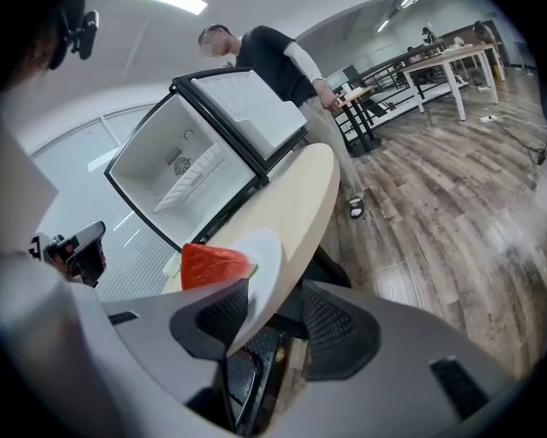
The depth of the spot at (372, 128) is 1.773 meters.
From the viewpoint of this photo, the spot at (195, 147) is 0.535 meters away.
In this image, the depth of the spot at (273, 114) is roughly 0.462 meters.
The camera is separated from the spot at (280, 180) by 0.369 meters.
